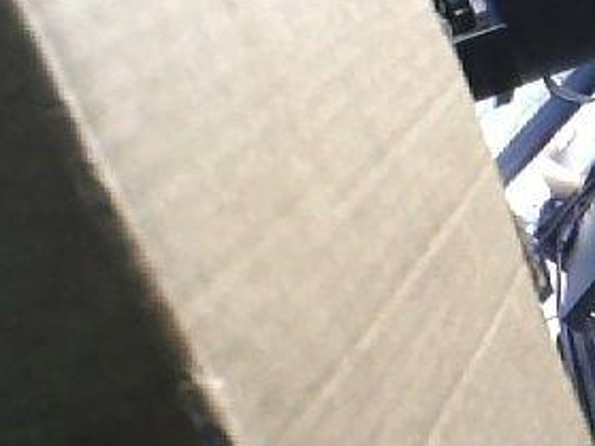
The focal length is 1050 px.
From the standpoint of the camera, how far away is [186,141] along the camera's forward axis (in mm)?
120

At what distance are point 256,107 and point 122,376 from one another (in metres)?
0.042

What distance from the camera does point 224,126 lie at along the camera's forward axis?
129 mm

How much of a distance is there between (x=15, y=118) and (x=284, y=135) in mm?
45

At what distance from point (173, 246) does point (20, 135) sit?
0.019 meters

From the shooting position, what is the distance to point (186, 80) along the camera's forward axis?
4.87 inches

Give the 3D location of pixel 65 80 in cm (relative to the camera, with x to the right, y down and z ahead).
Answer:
(-2.3, -1.4, 10.5)

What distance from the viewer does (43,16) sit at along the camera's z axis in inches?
4.10

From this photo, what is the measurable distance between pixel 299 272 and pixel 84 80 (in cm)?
4.2

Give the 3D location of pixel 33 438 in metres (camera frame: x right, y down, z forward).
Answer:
(-0.029, 0.024, 0.118)

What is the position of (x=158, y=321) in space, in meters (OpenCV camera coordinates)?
(-0.014, 0.010, 0.109)

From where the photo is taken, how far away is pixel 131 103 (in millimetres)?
113

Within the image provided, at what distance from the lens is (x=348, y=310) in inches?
5.73

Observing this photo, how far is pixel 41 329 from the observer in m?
0.113

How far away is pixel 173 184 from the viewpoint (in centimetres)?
11.6

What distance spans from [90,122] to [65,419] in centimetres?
3.3

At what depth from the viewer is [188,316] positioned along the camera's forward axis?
11.2 centimetres
